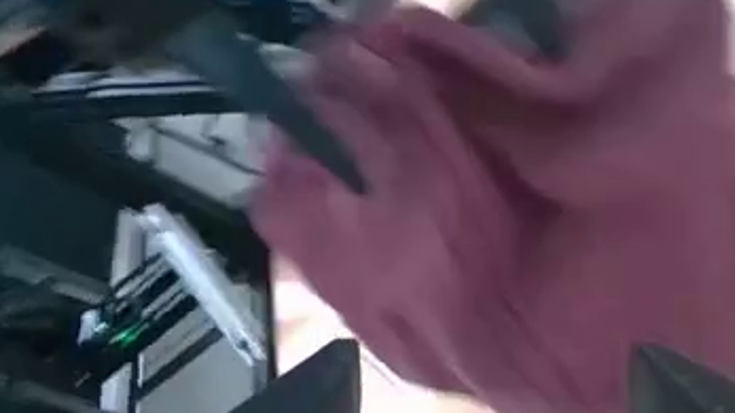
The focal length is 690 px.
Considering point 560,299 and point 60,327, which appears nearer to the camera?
point 560,299

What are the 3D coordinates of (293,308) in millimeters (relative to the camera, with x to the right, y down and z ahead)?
(-63, 89, 604)

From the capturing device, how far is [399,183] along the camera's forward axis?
20.9 centimetres

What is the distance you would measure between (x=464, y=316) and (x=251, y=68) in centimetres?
9.6

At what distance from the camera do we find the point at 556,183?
201 millimetres

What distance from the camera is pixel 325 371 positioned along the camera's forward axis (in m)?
0.089

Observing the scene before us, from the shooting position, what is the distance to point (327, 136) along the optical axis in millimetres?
206

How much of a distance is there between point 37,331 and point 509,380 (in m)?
0.596

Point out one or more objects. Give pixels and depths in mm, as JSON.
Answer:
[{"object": "maroon hat", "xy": [608, 270], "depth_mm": 207}]

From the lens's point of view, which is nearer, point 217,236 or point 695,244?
point 695,244

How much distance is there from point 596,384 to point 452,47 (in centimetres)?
11.7

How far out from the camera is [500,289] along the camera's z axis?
0.214 meters

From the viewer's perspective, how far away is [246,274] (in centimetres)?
63.9

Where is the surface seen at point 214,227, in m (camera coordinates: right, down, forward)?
(-0.130, 0.020, 0.612)

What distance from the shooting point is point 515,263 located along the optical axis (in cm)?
21.2

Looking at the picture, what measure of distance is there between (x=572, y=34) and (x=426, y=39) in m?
0.041

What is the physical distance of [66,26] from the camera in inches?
7.12
